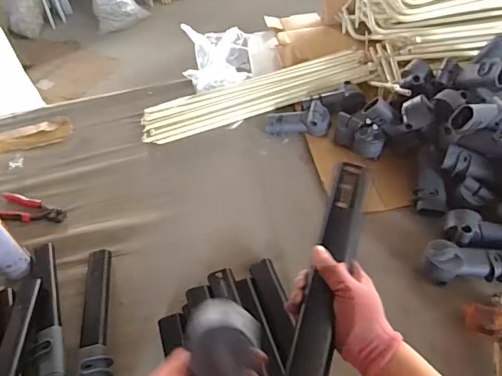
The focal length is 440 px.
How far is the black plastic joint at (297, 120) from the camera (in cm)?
113.1
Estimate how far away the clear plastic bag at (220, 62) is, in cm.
129.5
